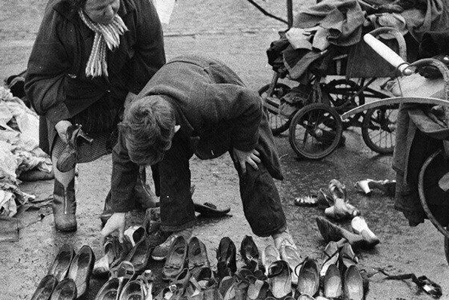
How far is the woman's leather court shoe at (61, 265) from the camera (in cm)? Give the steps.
Opposite edges: (72, 245), (55, 280)
True span across the line of sight: about 21.2 cm
Span in the image = sqrt((72 - 55)^2 + (280 - 245)^2) = 39 px
Focal length: about 810 px
Distance from the camera = focal length * true span / span in the image = 810 * 21.2 / 39 = 440.3 cm
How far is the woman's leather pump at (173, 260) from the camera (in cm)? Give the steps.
Opposite edges: (182, 235), (169, 280)
True span across the line of sight: about 26.1 cm
Span in the image = sqrt((182 - 169)^2 + (280 - 235)^2) = 47 px
Distance from the camera = focal length * true span / span in the image = 810 * 26.1 / 47 = 449.8 cm
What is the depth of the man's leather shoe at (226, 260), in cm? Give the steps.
Opposite edges: (226, 236), (226, 276)
True span across the line of sight: about 21.7 cm
Span in the image = 276 - 236 = 40 px
Distance from the camera = focal length * true span / span in the image = 810 * 21.7 / 40 = 439.4 cm
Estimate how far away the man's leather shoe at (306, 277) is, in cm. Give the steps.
Opposite edges: (311, 258), (307, 295)
True span across the line of sight: about 19.3 cm
Span in the image = sqrt((311 - 307)^2 + (295 - 258)^2) = 37 px
Distance from the camera = focal length * true span / span in the image = 810 * 19.3 / 37 = 422.5 cm
